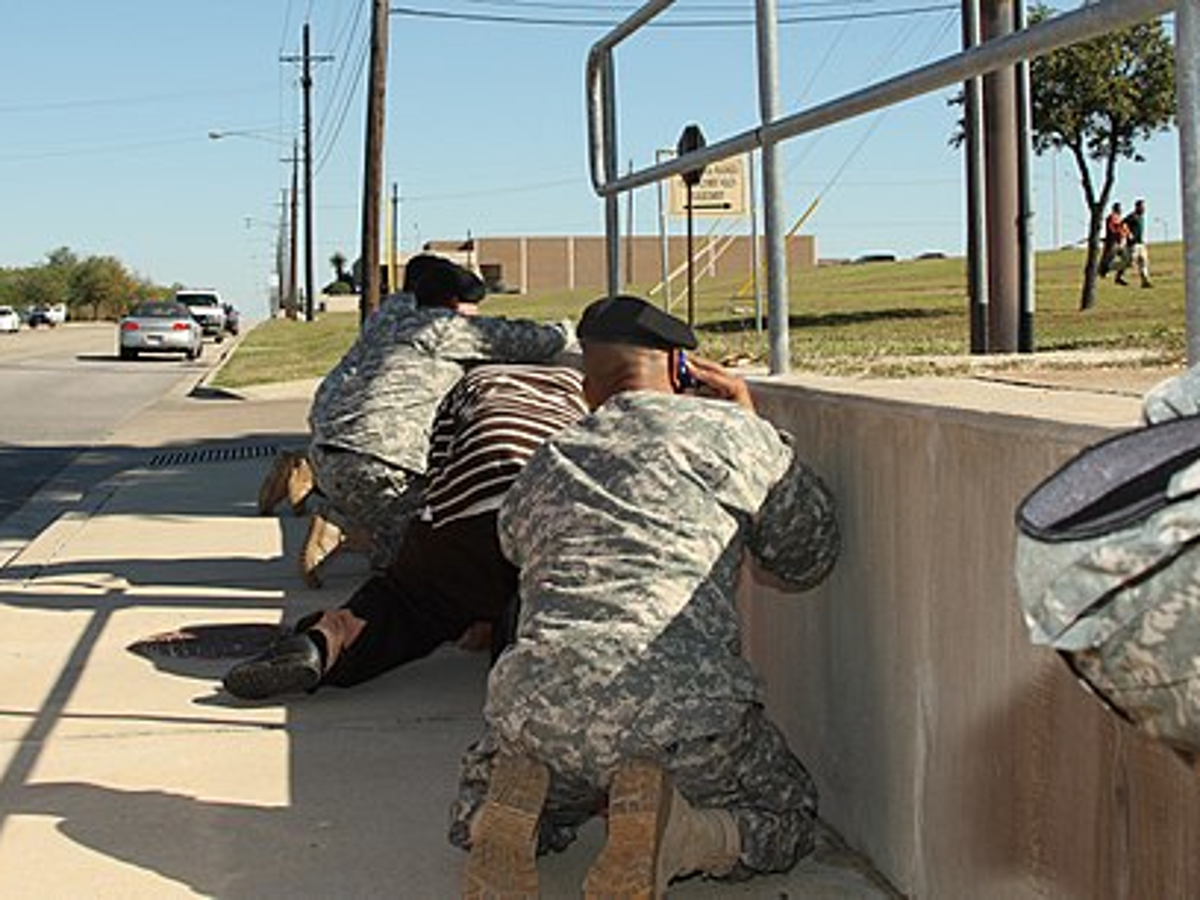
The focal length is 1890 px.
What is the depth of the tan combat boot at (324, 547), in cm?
863.3
